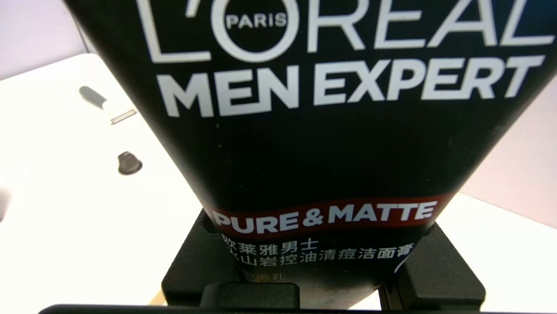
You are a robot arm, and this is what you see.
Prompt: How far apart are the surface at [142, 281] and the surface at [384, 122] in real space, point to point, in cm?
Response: Just about 34.5 cm.

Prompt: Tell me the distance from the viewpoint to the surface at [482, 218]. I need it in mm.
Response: Roughly 416 mm.

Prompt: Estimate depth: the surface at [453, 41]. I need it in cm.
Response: Approximately 5.3 cm.

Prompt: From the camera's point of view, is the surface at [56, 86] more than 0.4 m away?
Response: yes

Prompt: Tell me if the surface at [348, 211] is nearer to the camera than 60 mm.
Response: no

